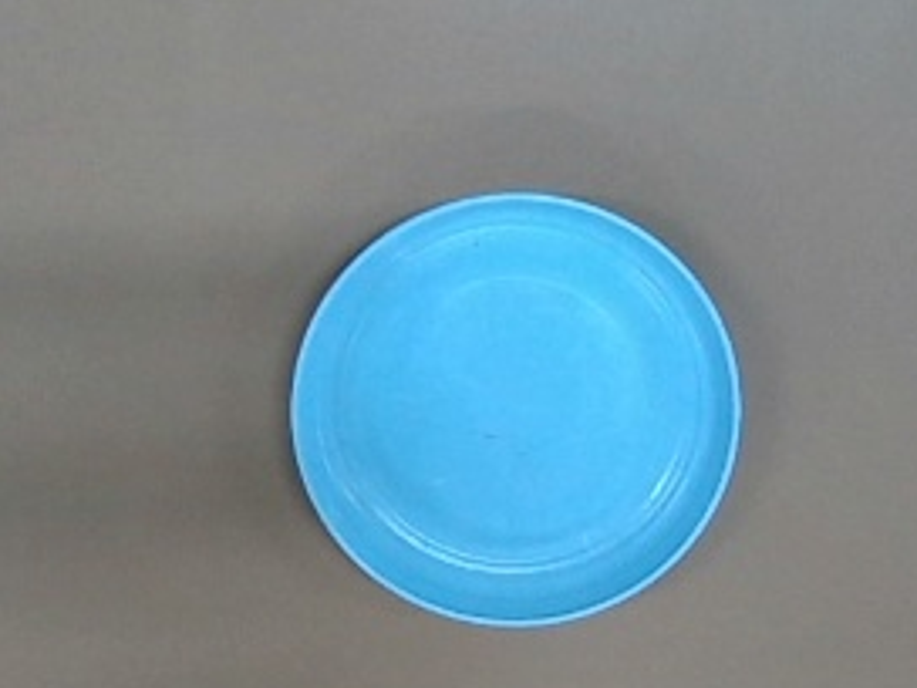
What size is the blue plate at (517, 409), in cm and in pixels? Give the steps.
True size ≈ 19.9 cm
Opposite edges: (288, 409), (743, 409)
Size in pixels = 743 - 288 = 455 px
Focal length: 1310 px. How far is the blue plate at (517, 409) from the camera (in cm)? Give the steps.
Depth = focal length · true size / size in pixels = 1310 · 19.9 / 455 = 57.3 cm
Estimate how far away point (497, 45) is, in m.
0.563
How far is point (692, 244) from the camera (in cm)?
57.8
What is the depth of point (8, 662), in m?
0.632
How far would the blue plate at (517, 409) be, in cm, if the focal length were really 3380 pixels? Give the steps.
Depth = focal length · true size / size in pixels = 3380 · 19.9 / 455 = 147.8 cm
